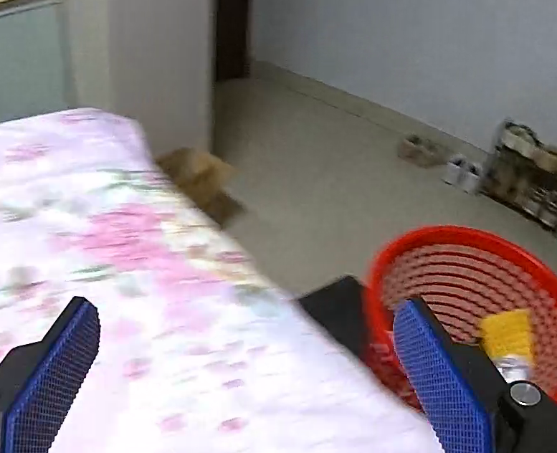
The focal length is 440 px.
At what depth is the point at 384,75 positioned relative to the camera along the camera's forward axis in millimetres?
2035

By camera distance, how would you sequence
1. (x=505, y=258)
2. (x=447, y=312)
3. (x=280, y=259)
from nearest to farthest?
(x=505, y=258) → (x=447, y=312) → (x=280, y=259)

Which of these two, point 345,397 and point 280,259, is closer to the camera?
point 345,397

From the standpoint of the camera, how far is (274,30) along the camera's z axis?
231.8 cm

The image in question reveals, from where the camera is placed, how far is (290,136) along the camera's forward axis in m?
1.952

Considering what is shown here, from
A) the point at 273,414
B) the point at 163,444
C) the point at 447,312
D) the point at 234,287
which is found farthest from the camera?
the point at 447,312

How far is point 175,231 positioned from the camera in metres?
0.337

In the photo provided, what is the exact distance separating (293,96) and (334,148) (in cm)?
59.7

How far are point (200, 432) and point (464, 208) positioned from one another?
1.608 m

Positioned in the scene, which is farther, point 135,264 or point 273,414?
point 135,264

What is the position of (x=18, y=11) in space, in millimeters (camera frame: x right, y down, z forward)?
(-675, -554, 910)

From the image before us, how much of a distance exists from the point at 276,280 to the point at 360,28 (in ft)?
4.610

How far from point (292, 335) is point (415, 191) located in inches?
60.24

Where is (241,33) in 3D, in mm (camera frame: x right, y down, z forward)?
(-203, -1104, 2361)

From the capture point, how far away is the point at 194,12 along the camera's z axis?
105.3cm

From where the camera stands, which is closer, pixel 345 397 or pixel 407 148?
pixel 345 397

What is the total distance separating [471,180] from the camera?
1692 millimetres

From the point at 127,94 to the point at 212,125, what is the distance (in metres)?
0.952

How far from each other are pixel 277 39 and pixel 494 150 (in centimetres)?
136.7

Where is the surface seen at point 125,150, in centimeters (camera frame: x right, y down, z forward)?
(-15.7, -7.7, 43.3)

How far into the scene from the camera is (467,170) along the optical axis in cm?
170.7

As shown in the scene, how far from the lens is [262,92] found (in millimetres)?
2338

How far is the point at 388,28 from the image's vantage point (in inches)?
74.66
